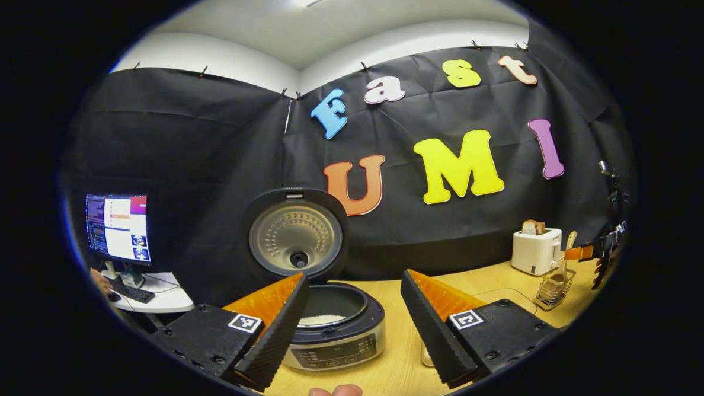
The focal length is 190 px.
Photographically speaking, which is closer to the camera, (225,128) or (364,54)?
(225,128)

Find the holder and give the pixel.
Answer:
(553, 291)

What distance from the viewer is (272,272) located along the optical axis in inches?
13.60

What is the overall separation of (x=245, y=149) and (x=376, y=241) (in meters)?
0.878

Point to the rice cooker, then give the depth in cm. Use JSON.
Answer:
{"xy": [334, 329], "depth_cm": 18.7}

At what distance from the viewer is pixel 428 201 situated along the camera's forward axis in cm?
67.9

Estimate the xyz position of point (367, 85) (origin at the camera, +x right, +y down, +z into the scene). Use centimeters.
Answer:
(8.3, -71.6, 87.3)

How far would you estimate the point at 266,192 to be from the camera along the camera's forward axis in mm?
308

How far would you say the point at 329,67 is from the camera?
1473 millimetres

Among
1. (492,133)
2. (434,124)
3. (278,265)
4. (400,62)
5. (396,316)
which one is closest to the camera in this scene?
(278,265)

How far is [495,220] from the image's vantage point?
0.546 meters

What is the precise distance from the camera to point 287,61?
5.044ft

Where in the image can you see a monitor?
[118, 226]

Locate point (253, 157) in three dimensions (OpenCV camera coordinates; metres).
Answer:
(-0.556, -0.256, 0.932)

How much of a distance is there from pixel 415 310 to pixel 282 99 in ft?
4.693

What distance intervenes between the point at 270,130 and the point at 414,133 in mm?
848

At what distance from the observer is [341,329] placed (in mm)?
191

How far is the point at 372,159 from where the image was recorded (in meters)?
0.827

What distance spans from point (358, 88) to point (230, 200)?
984 millimetres

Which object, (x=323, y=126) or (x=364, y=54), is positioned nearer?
(x=323, y=126)
